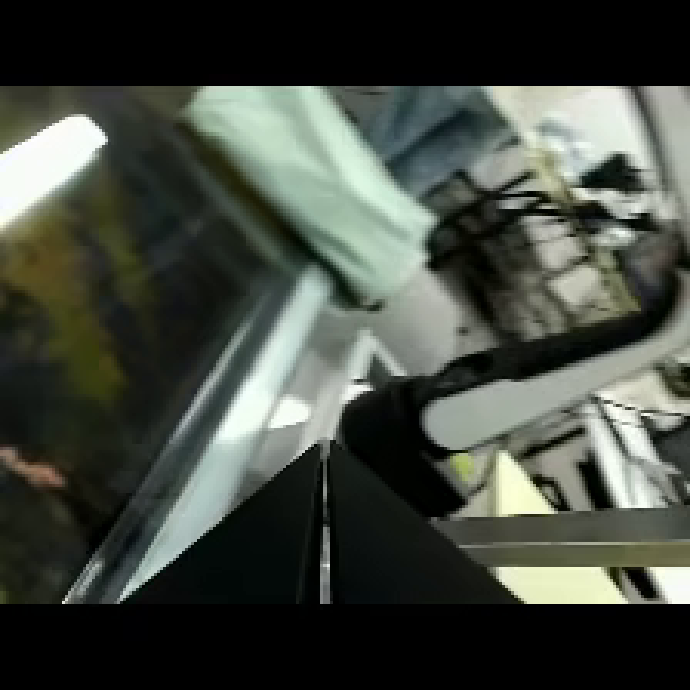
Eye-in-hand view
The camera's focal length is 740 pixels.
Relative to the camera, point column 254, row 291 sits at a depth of 29.7 inches.
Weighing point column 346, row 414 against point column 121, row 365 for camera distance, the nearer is point column 121, row 365.
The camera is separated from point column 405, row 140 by 82.9 inches.
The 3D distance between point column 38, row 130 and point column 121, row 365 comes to 8.2 inches.
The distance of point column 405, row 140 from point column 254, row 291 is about 58.7 inches.
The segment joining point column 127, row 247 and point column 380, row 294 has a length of 16.2 inches.
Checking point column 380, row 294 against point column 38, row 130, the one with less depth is point column 38, row 130.
